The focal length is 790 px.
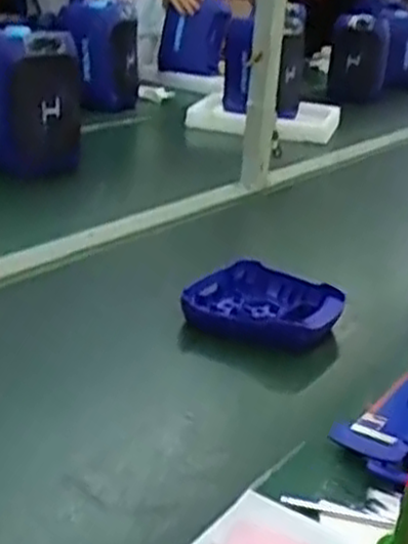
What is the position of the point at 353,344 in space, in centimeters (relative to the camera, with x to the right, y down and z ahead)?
(19.4, 9.5, 102.0)

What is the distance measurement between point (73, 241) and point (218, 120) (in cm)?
81.9

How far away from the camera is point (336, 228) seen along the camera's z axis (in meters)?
1.53

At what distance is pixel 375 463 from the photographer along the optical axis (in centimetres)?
69.1

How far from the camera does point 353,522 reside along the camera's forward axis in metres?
0.63

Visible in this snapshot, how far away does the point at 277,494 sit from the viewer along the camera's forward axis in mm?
662

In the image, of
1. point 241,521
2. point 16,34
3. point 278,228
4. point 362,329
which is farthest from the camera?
point 278,228

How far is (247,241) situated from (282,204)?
11.1 cm

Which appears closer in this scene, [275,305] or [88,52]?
[275,305]

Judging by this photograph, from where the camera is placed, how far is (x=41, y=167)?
1614 mm

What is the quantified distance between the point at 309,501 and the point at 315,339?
0.33 metres

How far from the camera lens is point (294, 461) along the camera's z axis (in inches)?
27.93

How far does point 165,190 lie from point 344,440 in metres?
1.28

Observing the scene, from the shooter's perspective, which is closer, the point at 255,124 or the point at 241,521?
the point at 241,521

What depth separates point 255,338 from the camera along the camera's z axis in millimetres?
977

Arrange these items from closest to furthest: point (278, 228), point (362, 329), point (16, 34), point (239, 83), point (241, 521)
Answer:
point (241, 521) → point (362, 329) → point (16, 34) → point (278, 228) → point (239, 83)

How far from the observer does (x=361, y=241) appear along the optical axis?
1.52m

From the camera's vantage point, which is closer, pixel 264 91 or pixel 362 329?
pixel 362 329

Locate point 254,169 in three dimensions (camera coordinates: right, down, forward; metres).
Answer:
(0.101, -0.202, 1.574)

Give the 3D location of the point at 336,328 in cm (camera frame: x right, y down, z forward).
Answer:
(17.3, 7.4, 102.4)

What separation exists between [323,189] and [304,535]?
98.5 centimetres

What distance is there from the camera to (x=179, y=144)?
203.4 centimetres

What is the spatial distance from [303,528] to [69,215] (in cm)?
116.7
